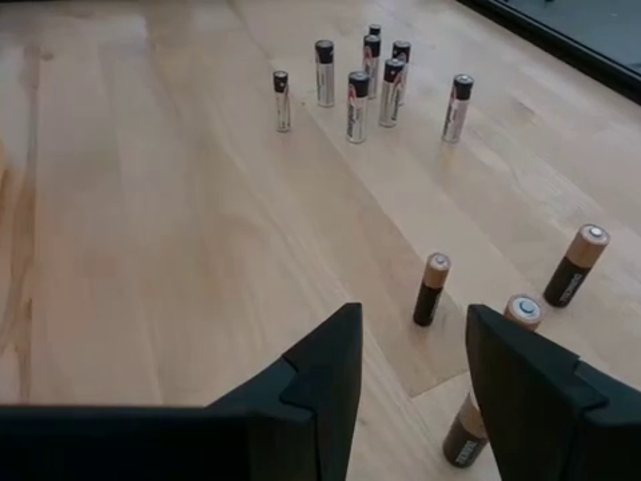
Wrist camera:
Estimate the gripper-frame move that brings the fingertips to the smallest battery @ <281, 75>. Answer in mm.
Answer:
76mm left; 60mm up; 215mm forward
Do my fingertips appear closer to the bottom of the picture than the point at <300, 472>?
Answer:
No
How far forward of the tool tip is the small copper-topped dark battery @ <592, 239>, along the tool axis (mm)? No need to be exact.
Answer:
About 84mm
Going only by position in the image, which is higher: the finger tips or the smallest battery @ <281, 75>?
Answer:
The smallest battery @ <281, 75>
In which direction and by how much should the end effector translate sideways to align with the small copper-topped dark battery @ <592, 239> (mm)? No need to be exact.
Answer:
84mm right
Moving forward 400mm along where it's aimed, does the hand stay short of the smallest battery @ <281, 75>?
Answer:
No
